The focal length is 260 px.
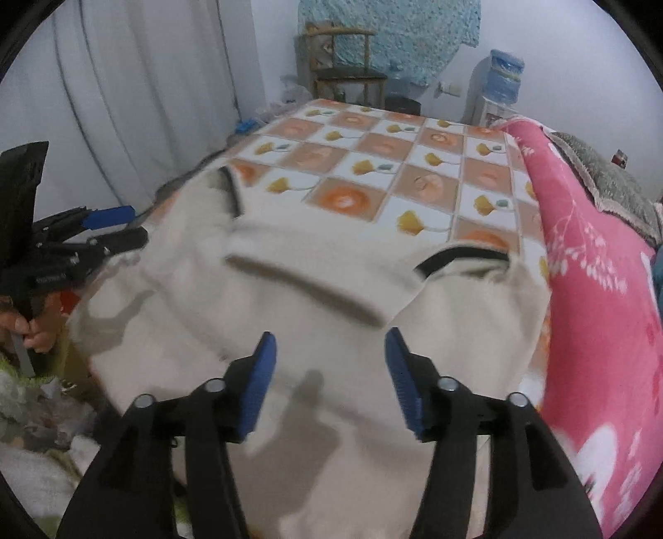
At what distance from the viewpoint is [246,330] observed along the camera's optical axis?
215 mm

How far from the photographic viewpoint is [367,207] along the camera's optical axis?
32.8cm

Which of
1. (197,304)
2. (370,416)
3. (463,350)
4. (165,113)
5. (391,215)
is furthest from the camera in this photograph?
(165,113)

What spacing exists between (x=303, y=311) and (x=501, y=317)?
0.621 ft

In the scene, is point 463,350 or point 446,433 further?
point 463,350

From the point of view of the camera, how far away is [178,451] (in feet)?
0.516

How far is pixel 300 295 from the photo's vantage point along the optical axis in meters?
0.240

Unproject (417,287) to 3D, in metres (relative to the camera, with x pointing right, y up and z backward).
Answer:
(0.078, -0.012, -0.217)

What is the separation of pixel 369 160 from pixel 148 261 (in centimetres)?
37.1

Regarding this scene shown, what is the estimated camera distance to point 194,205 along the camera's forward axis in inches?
12.68

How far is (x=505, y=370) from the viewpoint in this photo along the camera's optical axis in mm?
170

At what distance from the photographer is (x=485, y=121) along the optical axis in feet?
4.176

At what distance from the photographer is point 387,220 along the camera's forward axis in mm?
313

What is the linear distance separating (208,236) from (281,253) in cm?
11.1

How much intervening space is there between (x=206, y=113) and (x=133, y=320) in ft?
5.196

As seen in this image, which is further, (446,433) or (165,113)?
(165,113)

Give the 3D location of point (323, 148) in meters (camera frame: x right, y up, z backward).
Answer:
(-0.011, 0.231, -0.429)
